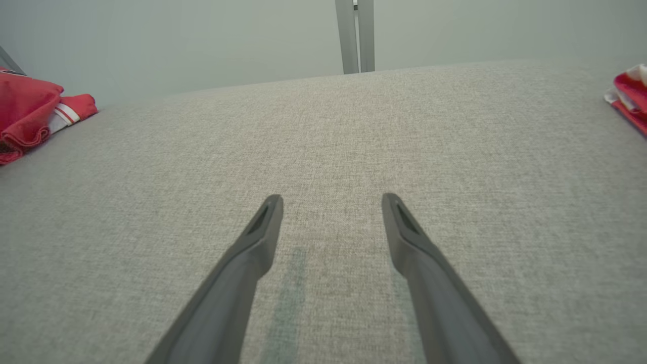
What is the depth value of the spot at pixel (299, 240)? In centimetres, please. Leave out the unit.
13.1
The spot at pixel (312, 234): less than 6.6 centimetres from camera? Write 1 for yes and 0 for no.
0
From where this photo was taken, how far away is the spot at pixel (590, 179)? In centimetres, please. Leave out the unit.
13.1
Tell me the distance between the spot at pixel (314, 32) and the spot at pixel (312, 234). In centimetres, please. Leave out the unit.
54.4
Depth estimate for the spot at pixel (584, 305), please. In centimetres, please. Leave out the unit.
9.1
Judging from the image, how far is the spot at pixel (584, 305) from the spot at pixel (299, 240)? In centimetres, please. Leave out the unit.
12.2
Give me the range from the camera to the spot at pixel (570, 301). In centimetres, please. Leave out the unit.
9.3
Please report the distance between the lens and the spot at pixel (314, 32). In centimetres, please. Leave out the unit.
54.4
